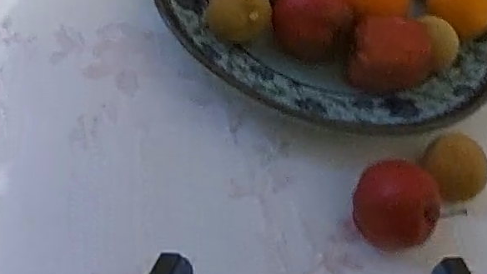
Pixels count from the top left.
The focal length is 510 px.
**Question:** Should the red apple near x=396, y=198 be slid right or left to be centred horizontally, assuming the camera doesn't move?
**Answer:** left

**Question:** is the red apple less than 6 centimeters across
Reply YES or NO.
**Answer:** YES

